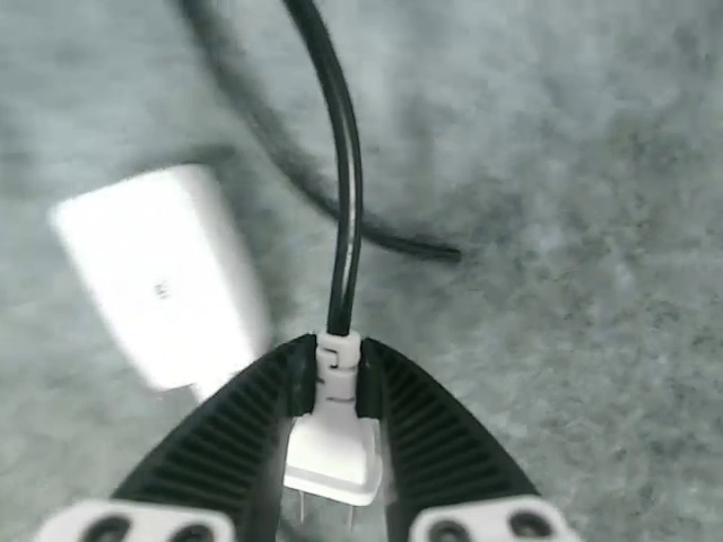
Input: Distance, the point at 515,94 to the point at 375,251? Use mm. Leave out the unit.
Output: 51
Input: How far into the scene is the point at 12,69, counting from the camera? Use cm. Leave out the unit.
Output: 11.7
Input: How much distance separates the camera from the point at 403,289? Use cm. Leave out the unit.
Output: 13.9
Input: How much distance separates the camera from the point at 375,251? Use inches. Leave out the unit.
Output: 5.3
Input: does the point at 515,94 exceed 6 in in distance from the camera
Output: no
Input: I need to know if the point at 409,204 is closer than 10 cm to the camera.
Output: no
